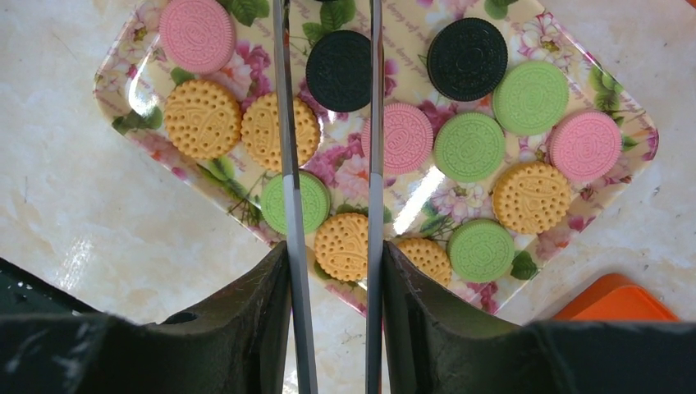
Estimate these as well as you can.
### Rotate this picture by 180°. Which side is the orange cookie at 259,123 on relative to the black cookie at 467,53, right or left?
right

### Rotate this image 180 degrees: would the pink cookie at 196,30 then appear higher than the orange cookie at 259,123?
no

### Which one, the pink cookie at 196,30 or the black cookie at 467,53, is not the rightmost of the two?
the pink cookie

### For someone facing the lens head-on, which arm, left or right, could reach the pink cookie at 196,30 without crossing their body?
right

